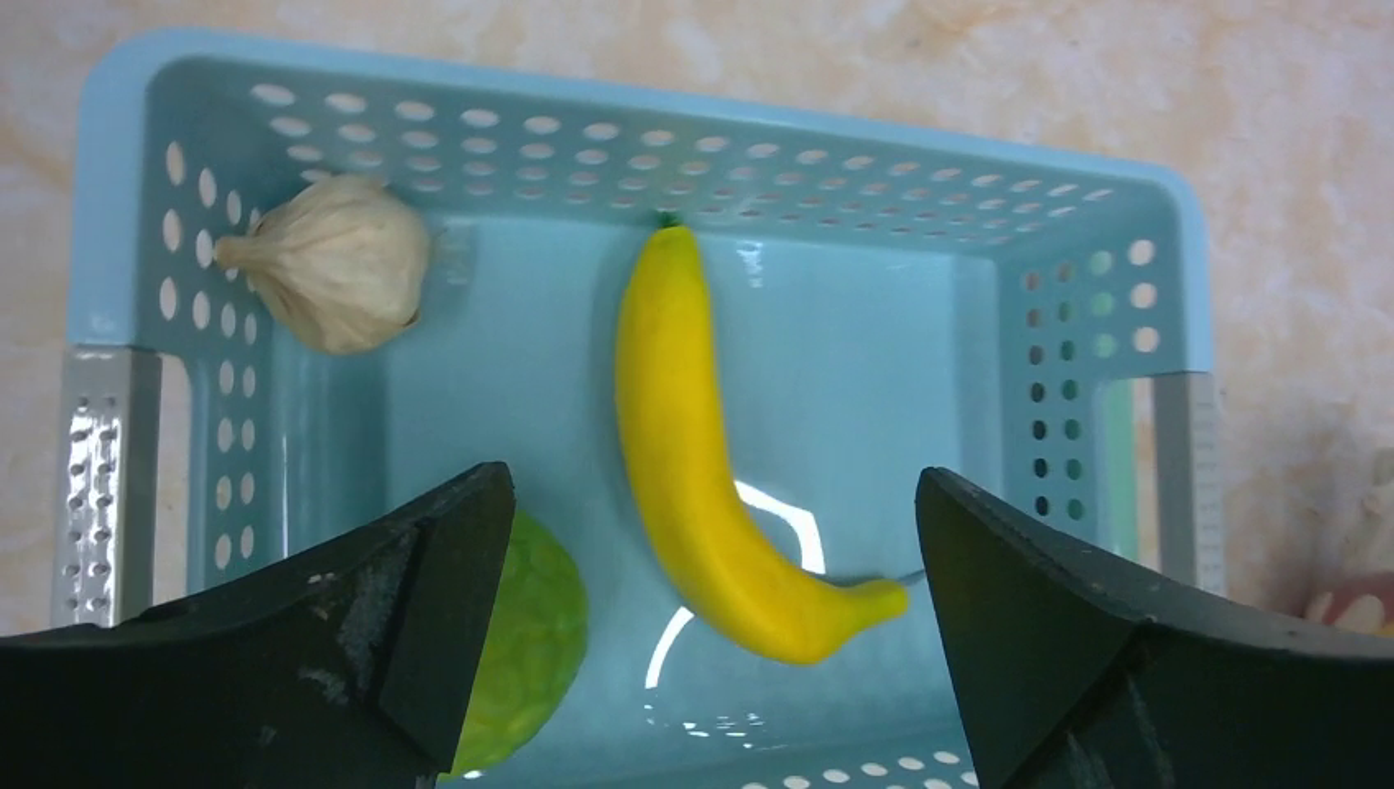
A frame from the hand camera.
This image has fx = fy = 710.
### To keep the banana located at <781, 612> from colliding with the garlic bulb located at <331, 255>, which sideways direction in the image should it not be moved, left or right?
A) right B) left
B

### If you stood in front of the camera looking at it, would the basket located at <955, 275> be on your right?
A) yes B) no
B

### Splitting the picture with one vertical line so the garlic bulb located at <331, 255> and the banana located at <781, 612> land on different sides, which side gets the garlic bulb located at <331, 255>: left or right?
A) left B) right
A

